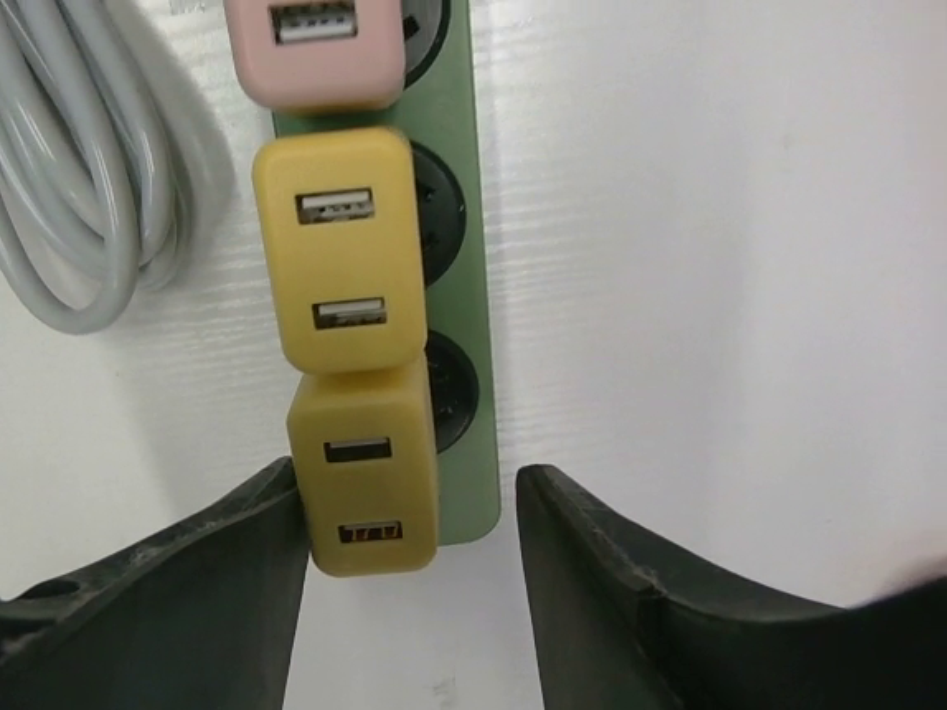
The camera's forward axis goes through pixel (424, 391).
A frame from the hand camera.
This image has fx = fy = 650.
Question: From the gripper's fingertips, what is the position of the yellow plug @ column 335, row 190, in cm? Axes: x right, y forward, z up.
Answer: (-1.2, -4.6, 5.0)

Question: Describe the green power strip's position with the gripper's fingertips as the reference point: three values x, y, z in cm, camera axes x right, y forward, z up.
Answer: (0.5, -0.7, 8.0)

